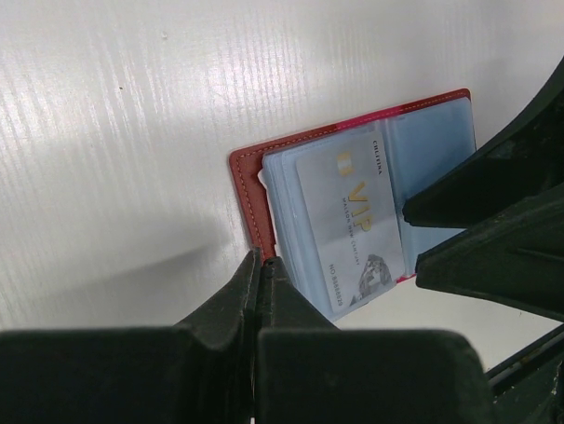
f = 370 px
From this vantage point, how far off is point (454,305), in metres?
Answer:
0.254
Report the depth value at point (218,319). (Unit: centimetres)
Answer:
8.3
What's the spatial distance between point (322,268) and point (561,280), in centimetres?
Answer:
9.8
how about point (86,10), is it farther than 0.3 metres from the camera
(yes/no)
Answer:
No.
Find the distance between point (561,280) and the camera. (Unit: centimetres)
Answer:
13.2
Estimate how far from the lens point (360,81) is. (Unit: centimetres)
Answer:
19.1
